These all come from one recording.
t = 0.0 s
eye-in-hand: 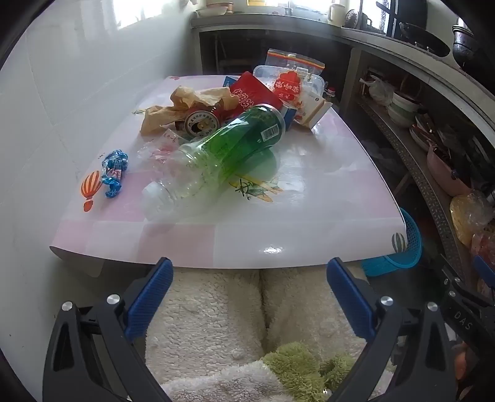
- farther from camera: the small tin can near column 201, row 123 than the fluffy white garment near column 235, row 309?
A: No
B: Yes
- B
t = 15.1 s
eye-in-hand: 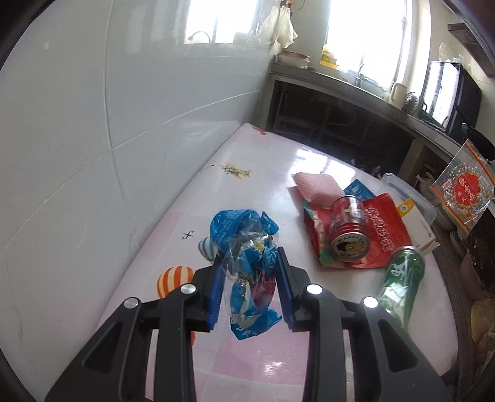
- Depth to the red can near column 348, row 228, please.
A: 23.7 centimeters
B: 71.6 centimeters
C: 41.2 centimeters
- A
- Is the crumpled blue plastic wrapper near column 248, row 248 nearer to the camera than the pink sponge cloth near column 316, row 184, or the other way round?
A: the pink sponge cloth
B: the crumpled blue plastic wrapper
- B
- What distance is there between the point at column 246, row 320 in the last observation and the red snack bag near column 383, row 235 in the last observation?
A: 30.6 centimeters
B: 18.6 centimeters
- A
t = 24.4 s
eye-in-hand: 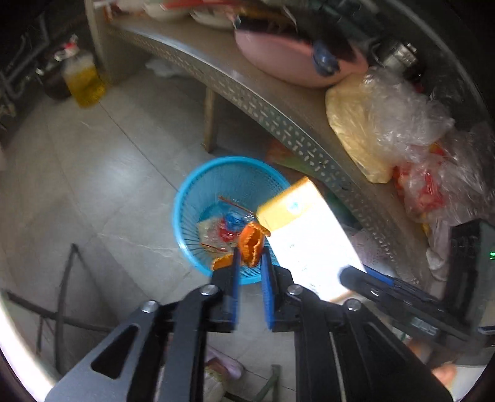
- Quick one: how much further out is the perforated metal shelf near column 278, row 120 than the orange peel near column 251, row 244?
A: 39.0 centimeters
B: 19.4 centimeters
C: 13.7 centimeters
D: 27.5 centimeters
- C
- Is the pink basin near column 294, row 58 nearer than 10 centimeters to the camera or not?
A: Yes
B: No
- B
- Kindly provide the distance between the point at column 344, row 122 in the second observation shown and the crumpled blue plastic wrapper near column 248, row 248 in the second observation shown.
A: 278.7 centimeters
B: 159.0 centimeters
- B
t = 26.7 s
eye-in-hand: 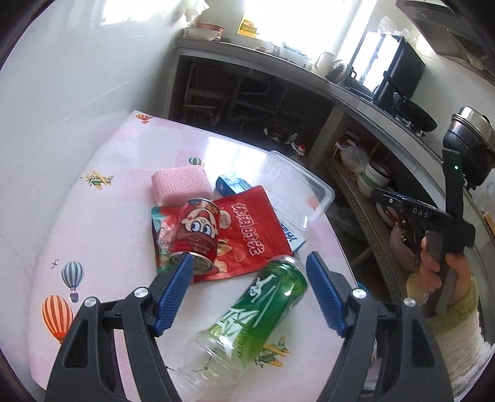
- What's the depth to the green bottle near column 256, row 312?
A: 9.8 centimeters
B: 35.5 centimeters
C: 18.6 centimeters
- C
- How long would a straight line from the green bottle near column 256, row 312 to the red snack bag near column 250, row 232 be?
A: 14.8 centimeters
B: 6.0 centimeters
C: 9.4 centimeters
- A
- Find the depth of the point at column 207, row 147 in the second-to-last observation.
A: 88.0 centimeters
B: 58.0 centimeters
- B
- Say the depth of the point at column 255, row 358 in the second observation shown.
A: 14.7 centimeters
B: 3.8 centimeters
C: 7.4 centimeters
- A
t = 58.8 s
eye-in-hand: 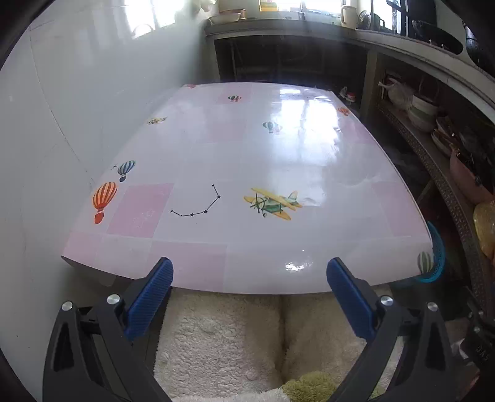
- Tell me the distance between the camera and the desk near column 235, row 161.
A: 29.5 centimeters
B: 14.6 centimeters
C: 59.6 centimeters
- A
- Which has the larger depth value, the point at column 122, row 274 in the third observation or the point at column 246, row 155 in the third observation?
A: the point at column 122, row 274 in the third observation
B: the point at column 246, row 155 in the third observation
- B
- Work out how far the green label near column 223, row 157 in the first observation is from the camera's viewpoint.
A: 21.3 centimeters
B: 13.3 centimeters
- A
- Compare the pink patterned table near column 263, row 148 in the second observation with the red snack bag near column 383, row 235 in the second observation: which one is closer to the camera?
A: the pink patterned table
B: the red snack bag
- B
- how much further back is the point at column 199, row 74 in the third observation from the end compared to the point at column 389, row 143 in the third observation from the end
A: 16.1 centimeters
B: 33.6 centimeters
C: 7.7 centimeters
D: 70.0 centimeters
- C
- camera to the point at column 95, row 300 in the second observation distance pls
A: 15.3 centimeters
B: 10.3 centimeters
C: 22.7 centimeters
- A
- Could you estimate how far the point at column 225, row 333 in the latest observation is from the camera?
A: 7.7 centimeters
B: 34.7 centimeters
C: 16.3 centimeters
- C
